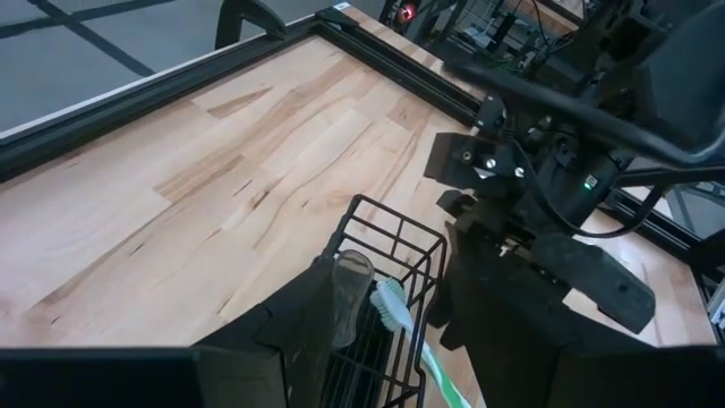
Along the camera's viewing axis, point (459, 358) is 12.7 in out.
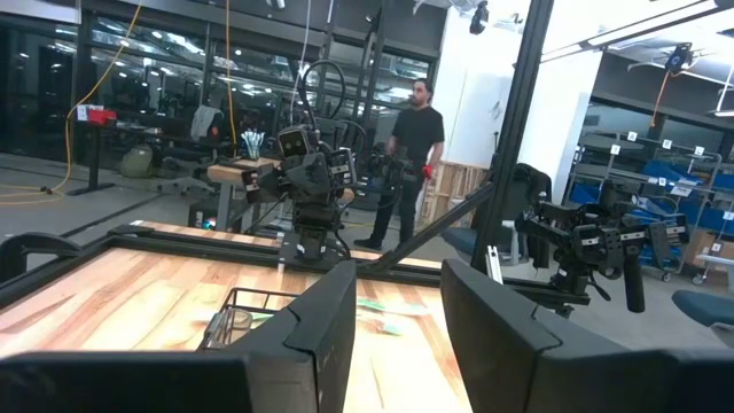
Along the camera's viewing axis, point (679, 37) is 148.5 in out.
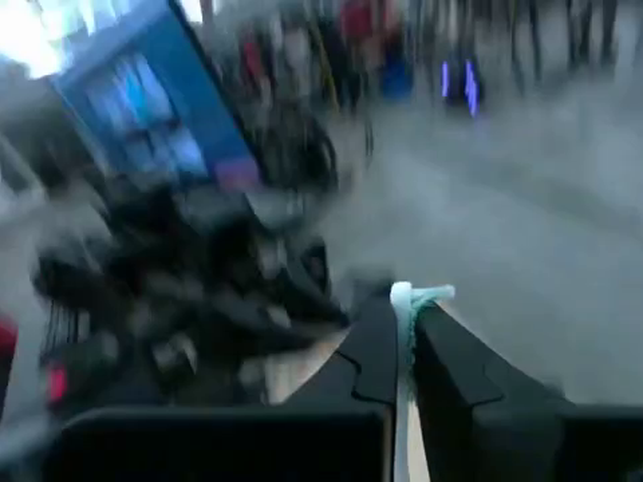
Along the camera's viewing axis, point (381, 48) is 213.3 in out.
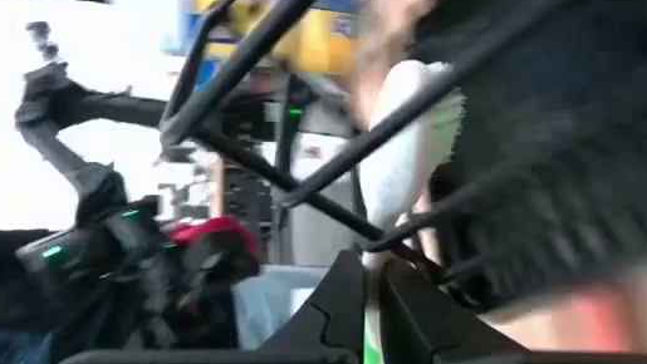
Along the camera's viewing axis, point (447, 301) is 2.9 in out.
